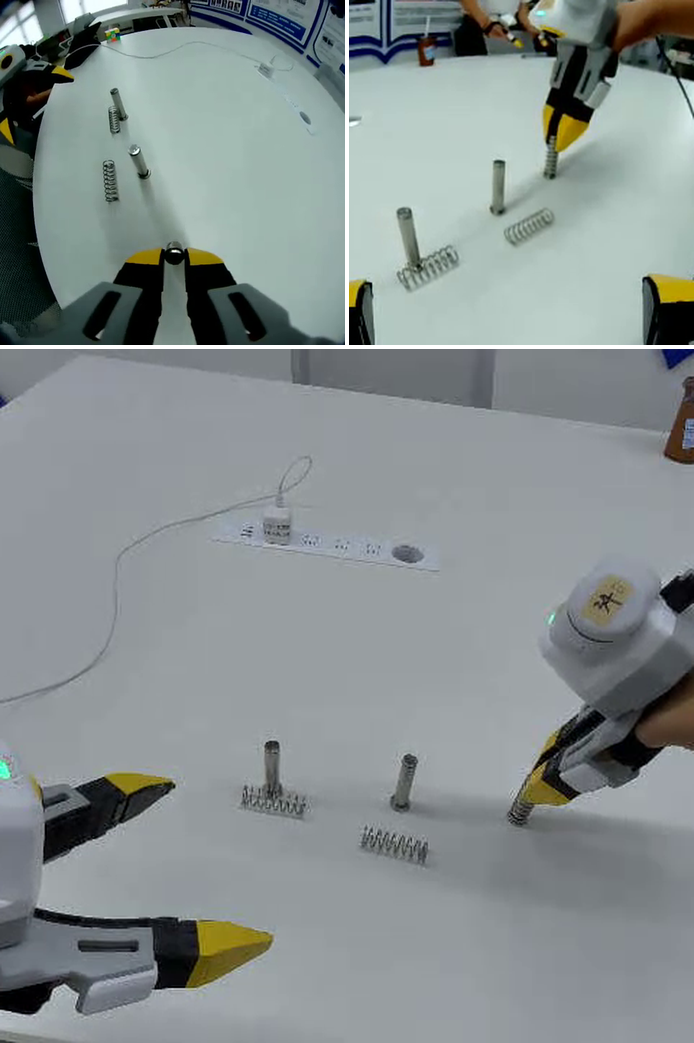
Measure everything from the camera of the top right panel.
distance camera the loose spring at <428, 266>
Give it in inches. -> 8.8 inches.
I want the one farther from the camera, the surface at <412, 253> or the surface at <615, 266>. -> The surface at <615, 266>.
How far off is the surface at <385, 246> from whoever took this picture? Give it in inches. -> 9.2 inches.
